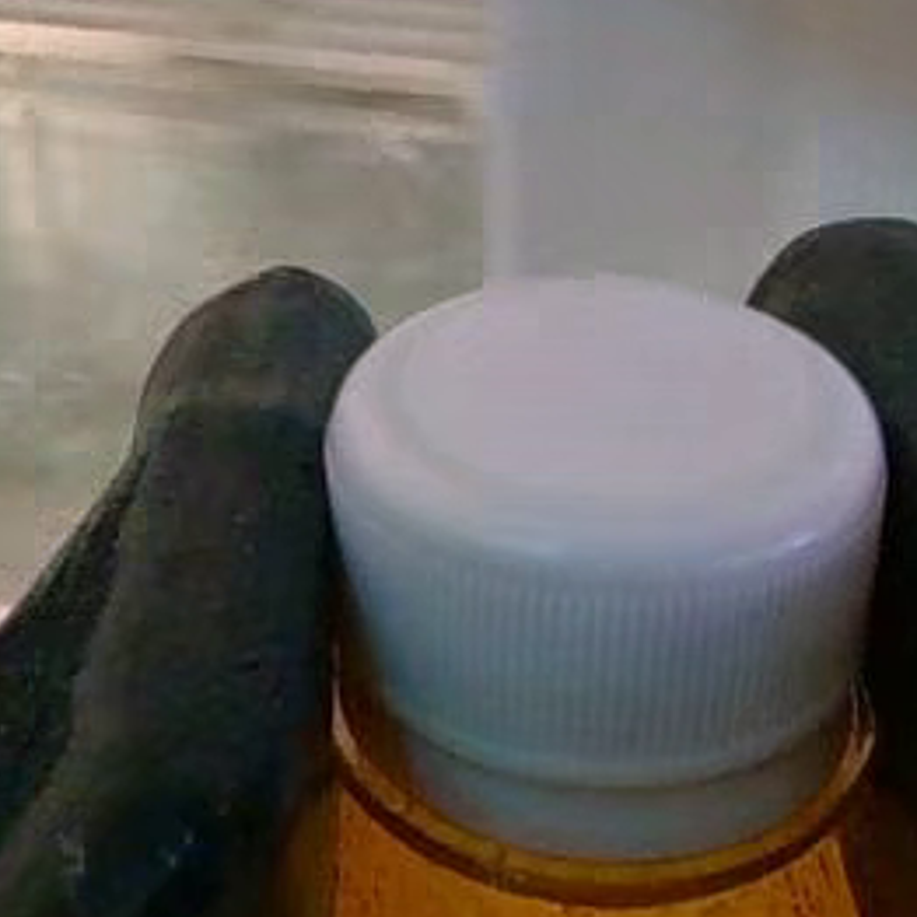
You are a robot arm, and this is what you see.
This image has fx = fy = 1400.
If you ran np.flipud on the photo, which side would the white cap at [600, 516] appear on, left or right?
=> Right
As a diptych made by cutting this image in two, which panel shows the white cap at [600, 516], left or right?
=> Right
